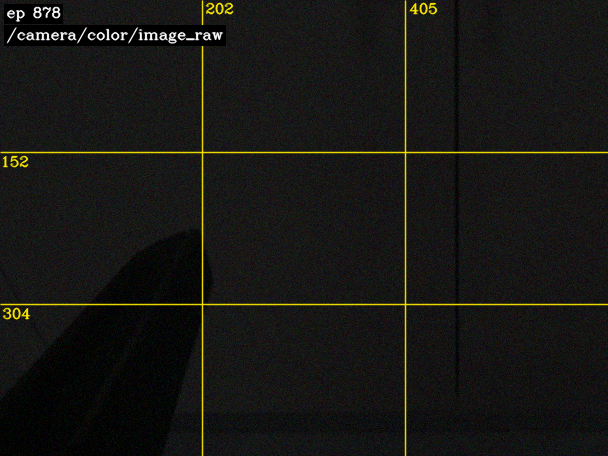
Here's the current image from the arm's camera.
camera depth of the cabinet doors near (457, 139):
48.9 centimetres
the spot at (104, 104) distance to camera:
51.0 centimetres
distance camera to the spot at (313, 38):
45.7 centimetres
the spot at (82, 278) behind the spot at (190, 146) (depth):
9.9 centimetres
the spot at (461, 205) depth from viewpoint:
52.4 centimetres
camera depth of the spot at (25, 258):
61.6 centimetres
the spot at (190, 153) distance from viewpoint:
52.6 centimetres
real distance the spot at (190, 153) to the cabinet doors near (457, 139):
18.4 centimetres
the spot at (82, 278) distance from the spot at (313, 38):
29.3 centimetres
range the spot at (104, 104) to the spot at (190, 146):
5.9 centimetres
